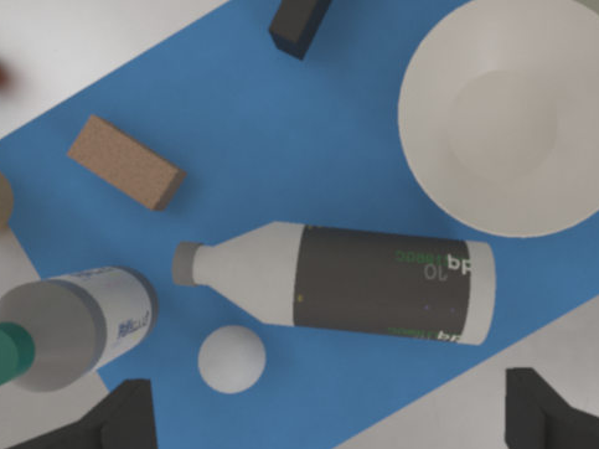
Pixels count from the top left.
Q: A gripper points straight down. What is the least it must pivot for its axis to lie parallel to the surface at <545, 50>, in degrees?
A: Around 46 degrees
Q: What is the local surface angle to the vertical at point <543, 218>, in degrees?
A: Around 40 degrees
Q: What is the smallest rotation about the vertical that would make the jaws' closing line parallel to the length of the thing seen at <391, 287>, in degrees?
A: Around 8 degrees
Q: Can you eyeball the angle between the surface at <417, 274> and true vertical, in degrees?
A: Around 71 degrees
